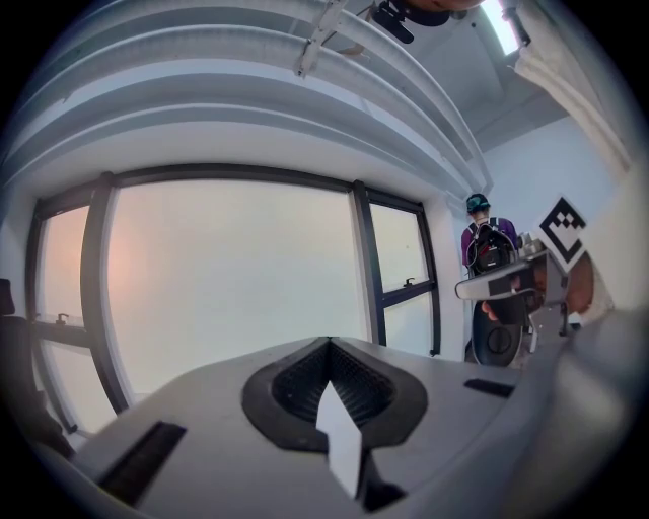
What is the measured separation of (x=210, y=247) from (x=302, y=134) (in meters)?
0.796

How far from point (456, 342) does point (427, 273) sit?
862 millimetres

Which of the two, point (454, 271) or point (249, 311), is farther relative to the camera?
point (454, 271)

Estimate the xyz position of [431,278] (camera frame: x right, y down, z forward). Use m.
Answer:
(1.152, 0.197, 1.512)

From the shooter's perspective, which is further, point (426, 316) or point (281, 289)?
point (426, 316)

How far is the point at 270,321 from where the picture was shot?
783 mm

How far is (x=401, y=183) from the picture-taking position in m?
1.226

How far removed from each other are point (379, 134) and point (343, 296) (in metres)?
1.206

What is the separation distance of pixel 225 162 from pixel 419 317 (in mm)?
2068

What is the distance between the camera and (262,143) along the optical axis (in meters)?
0.691

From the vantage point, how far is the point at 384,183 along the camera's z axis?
121.7 centimetres

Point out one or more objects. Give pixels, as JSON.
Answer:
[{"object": "person", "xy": [488, 241]}]

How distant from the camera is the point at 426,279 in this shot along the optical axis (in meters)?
1.504

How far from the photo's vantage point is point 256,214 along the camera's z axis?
847 millimetres

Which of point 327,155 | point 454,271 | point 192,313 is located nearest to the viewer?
point 192,313

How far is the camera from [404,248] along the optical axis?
1378 mm

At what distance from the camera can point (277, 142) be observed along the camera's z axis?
708 mm

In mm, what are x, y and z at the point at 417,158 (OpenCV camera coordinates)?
(825, -949, 1143)
